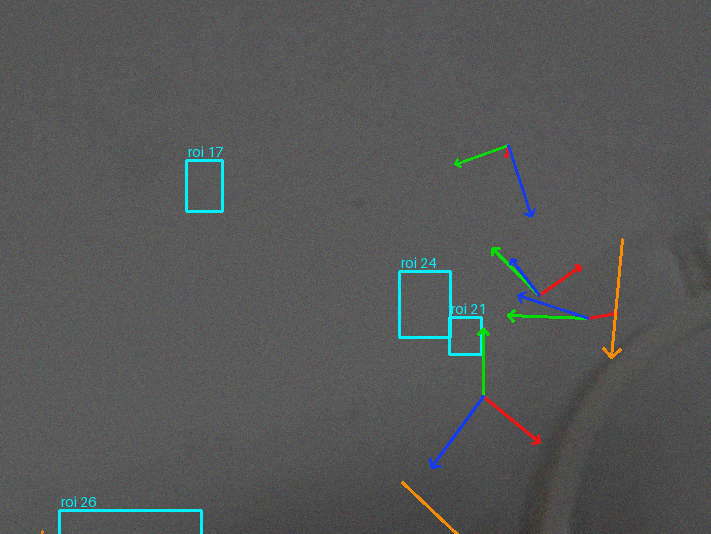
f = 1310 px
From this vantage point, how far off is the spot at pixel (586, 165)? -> 296 mm
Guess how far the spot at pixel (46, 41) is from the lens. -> 293 mm
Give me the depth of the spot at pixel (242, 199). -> 288 mm
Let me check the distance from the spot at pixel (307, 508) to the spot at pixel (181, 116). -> 90 mm
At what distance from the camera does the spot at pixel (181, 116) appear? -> 291 mm
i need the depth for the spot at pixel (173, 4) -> 297 mm
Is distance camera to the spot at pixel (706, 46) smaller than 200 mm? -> no
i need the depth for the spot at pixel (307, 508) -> 274 mm
